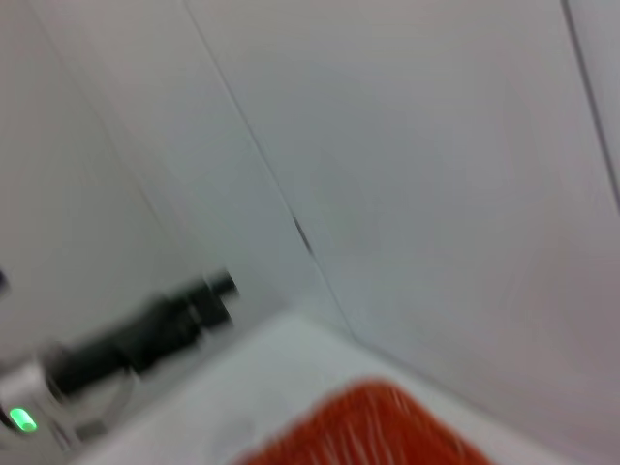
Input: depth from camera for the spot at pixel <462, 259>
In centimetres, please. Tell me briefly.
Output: The estimated depth of the spot at pixel <462, 259> from the camera is 42.4 centimetres.
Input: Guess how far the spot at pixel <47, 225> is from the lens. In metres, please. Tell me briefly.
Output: The distance from the camera to the spot at pixel <47, 225> is 0.897 metres.
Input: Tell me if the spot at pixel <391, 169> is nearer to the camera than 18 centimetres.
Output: no
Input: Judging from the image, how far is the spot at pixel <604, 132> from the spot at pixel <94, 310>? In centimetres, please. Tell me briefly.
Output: Between the spot at pixel <604, 132> and the spot at pixel <94, 310>, the distance is 85.7 centimetres.
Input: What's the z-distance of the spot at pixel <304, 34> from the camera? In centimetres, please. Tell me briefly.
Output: The spot at pixel <304, 34> is at a depth of 43.3 centimetres.
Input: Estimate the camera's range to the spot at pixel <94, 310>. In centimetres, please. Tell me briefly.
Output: From the viewpoint of this photo, the spot at pixel <94, 310> is 95.6 centimetres away.
